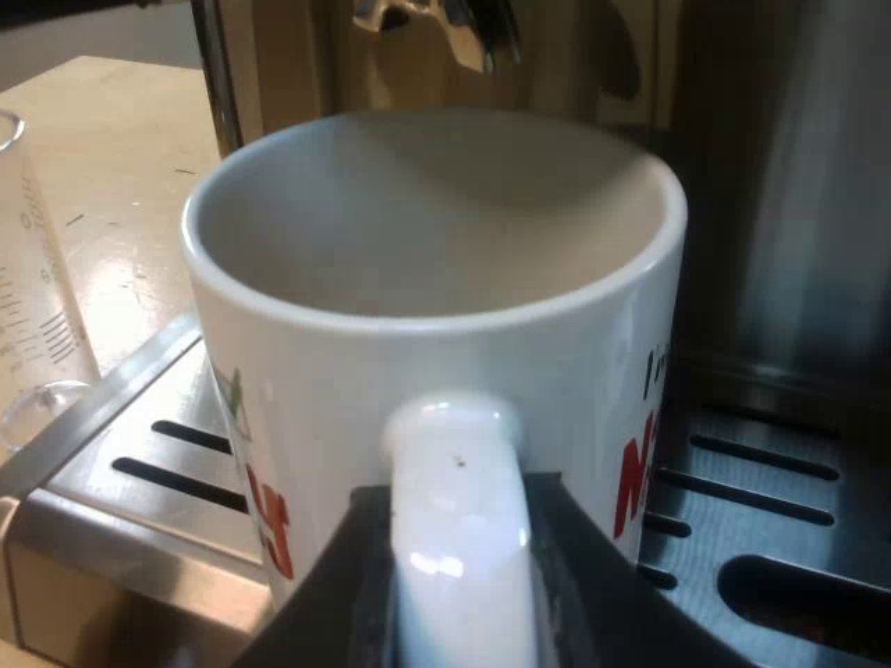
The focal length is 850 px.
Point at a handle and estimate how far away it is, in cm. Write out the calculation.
Location: (460, 525)
Edges: (391, 537), (528, 527)
Size in the image = √((528 - 391)² + (537 - 527)²) = 137 px
Actual size ≈ 1.5 cm
Depth = focal length · actual size / size in the image = 850 · 1.5 / 137 = 9.3 cm
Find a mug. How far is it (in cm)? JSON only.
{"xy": [435, 291], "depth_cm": 18.7}
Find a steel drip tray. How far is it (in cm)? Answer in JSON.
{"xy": [131, 557], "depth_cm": 20.2}
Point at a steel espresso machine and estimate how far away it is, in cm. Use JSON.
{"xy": [759, 96], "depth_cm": 19.7}
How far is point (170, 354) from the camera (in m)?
0.265
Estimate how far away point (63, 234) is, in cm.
43.3
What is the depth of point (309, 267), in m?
0.169
